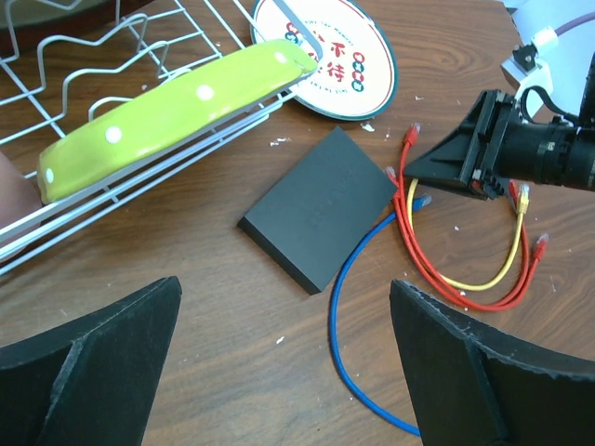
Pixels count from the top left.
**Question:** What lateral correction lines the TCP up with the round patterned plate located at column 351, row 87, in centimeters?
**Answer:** From here, 7.2 centimeters right.

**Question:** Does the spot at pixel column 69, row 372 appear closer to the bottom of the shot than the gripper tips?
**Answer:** Yes.

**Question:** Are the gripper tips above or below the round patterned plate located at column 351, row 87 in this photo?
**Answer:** The gripper tips appear below the round patterned plate located at column 351, row 87 in the photo.

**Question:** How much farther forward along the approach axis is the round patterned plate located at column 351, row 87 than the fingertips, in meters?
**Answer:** Roughly 0.352 meters ahead of the tips.

